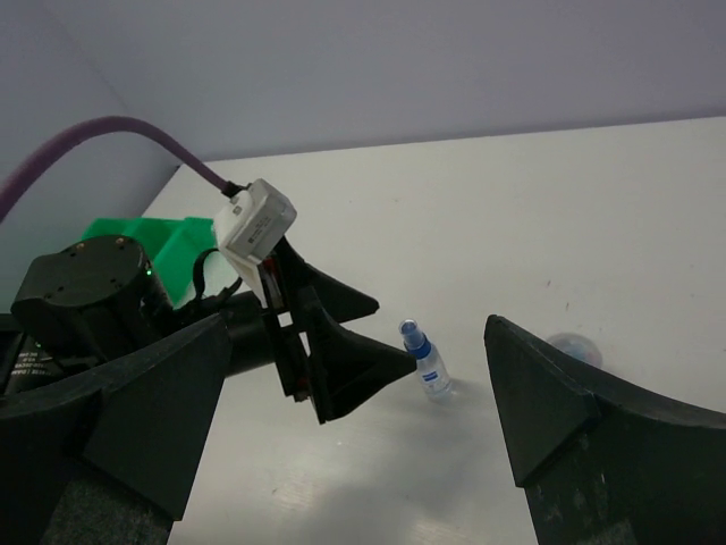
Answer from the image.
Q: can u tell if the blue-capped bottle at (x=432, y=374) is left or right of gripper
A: right
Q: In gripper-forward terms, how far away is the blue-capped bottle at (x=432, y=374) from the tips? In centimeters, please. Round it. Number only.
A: 12
